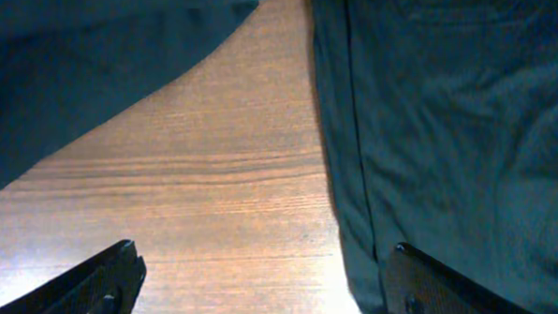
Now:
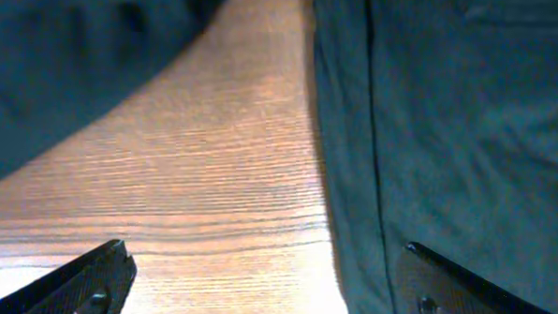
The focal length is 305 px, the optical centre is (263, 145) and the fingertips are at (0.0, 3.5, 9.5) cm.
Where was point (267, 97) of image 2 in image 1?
[282, 71]
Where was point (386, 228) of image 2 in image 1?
[363, 160]
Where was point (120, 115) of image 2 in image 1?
[181, 84]
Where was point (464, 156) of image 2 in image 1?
[413, 108]
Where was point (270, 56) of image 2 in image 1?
[284, 45]
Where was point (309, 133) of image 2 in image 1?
[310, 95]
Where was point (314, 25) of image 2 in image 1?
[313, 26]
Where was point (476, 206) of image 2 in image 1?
[423, 144]
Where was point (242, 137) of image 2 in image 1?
[264, 98]
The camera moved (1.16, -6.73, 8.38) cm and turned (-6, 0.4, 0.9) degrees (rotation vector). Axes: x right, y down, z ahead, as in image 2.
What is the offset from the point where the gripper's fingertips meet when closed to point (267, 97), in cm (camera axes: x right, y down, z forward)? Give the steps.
Match in image 1: (282, 71)
Lens distortion: small
With the camera's turn undone = (282, 71) rotated by (6, -0.4, -0.9) degrees = (279, 36)
Parallax in y = 36 - 97 = -61 px
Pixels from centre = 36 - 145 = -109 px
Depth = (focal length * move down - pixels from centre * move ahead) / parallax = (305 * (-6.73) - (-109) * 8.38) / (-61) = (-2052.65 - (-913.42)) / (-61) = -1139.23 / (-61) = 18.7 cm
Right of the camera = (x - centre x) * depth / focal length = (267 - 263) * 18.7 / 305 = 0.2 cm
Down from the camera = (y - centre y) * depth / focal length = (97 - 145) * 18.7 / 305 = -2.9 cm
Offset = (right, down, depth) - fingertips = (0.2, -2.9, 18.7) - (0.0, 3.5, 9.5) = (0.2, -6.4, 9.2) cm
Would closing now pinch that exact spot? no
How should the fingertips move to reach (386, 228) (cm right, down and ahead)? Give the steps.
Match in image 1: (363, 160)
Lens distortion: small
With the camera's turn undone = (363, 160) rotated by (6, -0.4, -0.9) degrees = (361, 126)
Parallax in y = 126 - 228 = -102 px
Pixels from centre = 126 - 145 = -19 px
Depth = (focal length * move down - pixels from centre * move ahead) / parallax = (305 * (-6.73) - (-19) * 8.38) / (-102) = (-2052.65 - (-159.22)) / (-102) = -1893.43 / (-102) = 18.6 cm
Right of the camera = (x - centre x) * depth / focal length = (386 - 263) * 18.6 / 305 = 7.5 cm
Down from the camera = (y - centre y) * depth / focal length = (228 - 145) * 18.6 / 305 = 5.1 cm
Offset = (right, down, depth) - fingertips = (7.5, 5.1, 18.6) - (0.0, 3.5, 9.5) = (7.5, 1.6, 9.1) cm
Would closing now pinch that exact spot? no
